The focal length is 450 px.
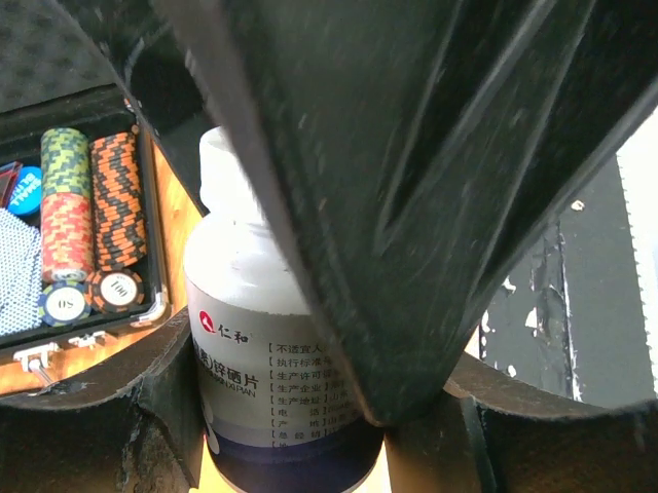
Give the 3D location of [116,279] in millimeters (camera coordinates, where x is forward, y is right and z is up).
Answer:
(340, -168, -26)

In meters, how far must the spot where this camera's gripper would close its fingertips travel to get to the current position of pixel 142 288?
0.24

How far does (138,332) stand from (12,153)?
8.39 inches

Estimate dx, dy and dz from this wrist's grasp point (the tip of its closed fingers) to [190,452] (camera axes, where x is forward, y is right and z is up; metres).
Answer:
(-0.052, -0.020, -0.027)

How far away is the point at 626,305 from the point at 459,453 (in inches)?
13.61

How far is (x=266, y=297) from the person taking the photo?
80 millimetres

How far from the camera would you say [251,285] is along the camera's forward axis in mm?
82

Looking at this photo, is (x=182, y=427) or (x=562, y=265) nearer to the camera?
(x=182, y=427)

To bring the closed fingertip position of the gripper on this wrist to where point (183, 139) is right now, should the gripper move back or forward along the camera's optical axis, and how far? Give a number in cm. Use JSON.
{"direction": "back", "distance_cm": 3.5}

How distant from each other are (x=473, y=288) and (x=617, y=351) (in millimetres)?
335

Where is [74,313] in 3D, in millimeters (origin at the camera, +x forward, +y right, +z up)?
(338, -202, -53)

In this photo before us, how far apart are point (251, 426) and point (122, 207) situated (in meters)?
0.31

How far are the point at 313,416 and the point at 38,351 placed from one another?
306 millimetres

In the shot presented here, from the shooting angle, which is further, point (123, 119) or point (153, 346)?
point (123, 119)

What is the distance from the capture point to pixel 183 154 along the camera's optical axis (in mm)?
115

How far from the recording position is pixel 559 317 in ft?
1.14

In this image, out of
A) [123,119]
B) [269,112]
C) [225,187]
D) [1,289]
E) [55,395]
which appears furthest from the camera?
[123,119]

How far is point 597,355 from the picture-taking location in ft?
1.09

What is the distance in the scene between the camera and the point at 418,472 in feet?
0.29

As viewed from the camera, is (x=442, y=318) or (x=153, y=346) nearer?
(x=442, y=318)

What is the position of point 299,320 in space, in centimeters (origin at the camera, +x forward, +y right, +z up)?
(8.0, -0.5, -1.3)

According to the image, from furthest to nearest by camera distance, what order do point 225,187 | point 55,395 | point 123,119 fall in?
point 123,119, point 225,187, point 55,395

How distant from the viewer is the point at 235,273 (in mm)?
83

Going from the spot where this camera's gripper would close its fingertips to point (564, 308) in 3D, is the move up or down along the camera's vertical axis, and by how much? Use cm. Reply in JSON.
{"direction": "down", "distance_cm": 2.9}

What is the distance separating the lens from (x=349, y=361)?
6.2 centimetres

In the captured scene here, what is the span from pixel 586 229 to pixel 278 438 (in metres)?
0.36

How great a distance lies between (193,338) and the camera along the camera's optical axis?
0.319 ft
